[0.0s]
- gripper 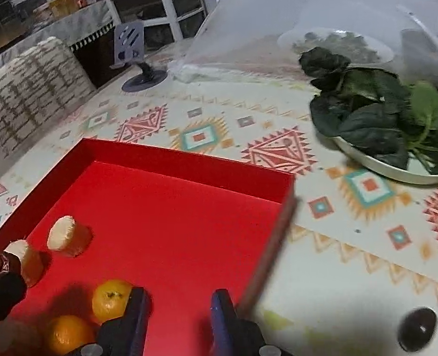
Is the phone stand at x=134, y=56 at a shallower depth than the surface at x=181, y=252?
no
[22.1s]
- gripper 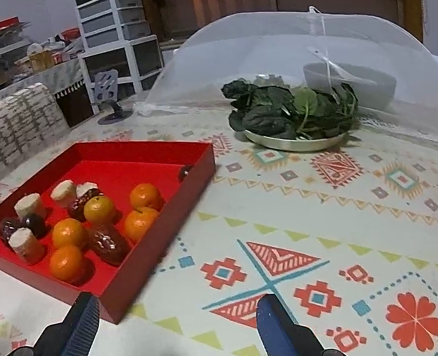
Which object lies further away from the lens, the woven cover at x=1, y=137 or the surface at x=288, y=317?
the woven cover at x=1, y=137
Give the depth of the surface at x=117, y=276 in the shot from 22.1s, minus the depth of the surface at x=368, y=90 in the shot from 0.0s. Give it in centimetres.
-6 cm
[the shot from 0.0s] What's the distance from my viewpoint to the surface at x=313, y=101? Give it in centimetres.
28 cm
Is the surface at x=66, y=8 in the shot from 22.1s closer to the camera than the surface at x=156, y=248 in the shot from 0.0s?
no
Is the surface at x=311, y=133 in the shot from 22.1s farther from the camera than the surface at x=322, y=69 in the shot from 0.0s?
yes
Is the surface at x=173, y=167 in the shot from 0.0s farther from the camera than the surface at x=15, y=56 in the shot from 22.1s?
no
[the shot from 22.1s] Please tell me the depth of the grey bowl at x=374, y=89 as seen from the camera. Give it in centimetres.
42 cm
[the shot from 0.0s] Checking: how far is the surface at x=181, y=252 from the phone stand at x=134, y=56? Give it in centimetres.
35 cm
